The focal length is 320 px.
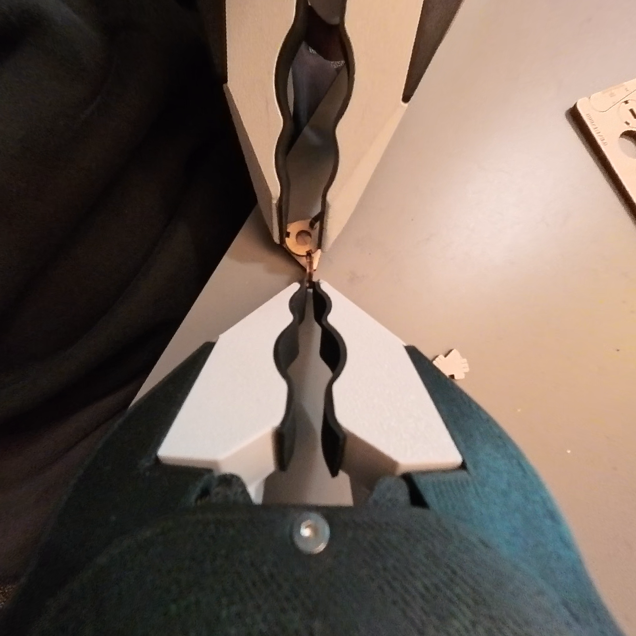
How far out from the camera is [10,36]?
0.376ft

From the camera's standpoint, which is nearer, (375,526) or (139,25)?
(375,526)

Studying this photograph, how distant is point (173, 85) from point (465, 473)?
191 mm

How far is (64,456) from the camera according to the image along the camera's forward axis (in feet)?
0.651

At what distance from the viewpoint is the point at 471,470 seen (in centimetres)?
6.4

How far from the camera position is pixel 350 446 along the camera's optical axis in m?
0.070

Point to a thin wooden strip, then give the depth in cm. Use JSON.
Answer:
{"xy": [310, 260], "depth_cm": 15.2}

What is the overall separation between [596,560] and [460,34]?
283 mm

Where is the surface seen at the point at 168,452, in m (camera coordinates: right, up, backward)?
(-0.031, -0.027, -0.065)

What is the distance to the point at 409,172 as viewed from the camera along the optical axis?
0.173m

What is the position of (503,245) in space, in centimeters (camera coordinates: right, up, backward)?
(9.7, 3.8, -16.9)

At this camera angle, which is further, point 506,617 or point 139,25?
point 139,25

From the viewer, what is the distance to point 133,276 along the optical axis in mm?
154

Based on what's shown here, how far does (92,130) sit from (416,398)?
0.162m

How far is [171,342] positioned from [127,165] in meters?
0.085

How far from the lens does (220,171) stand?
165mm

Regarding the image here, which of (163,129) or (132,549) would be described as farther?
(163,129)

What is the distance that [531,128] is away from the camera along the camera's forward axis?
0.182 m
